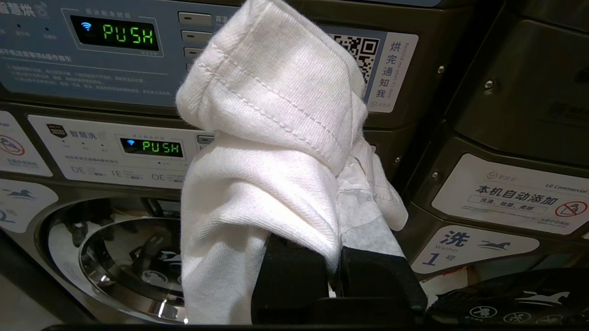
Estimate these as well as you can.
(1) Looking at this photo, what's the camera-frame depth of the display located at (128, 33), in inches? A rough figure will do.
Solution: Roughly 10in.
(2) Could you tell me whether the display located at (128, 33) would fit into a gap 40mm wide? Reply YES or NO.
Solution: YES
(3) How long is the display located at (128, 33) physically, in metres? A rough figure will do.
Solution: It measures roughly 0.07m.
